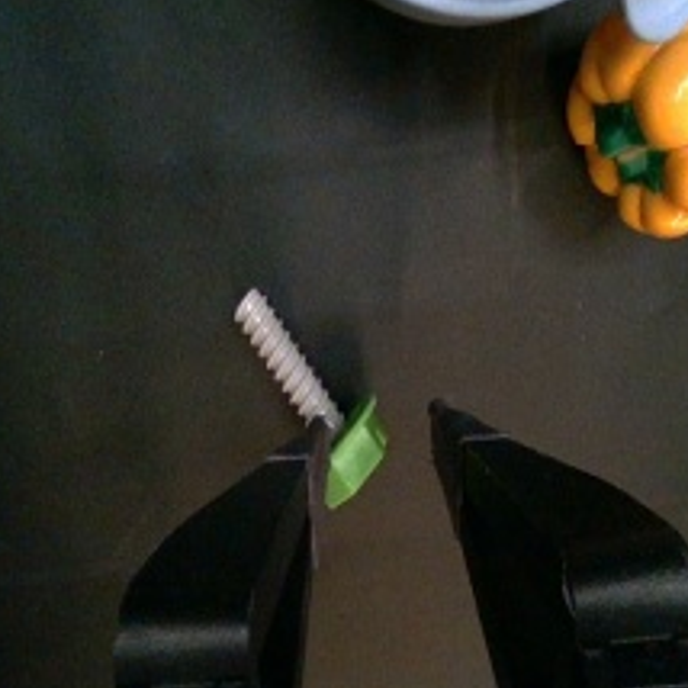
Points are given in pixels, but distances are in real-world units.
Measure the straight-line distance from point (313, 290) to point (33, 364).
They're about 9.8 cm apart.
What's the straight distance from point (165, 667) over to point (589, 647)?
Estimated: 6.0 cm.
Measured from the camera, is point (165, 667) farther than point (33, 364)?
No.
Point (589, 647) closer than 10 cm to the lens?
Yes.
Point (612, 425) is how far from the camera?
18.0 cm from the camera.
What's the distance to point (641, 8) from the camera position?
10.7 cm.
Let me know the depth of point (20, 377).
Close to 17.8 cm.
